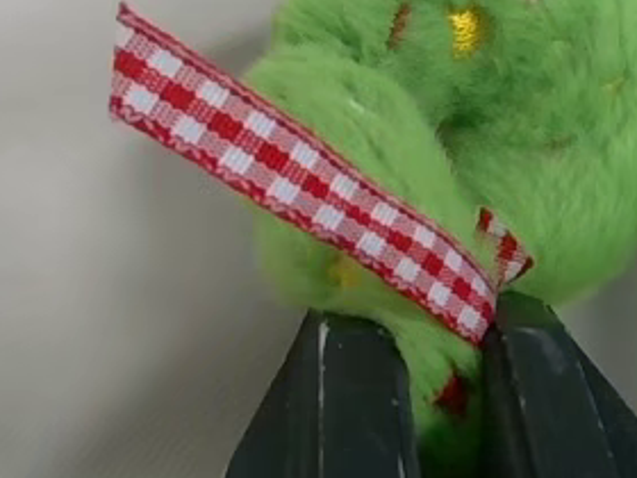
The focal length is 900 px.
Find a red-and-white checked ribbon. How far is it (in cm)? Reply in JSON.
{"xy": [169, 89], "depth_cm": 7.5}
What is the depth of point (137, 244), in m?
0.115
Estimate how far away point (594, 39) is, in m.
0.098
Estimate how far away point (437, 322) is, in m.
0.083
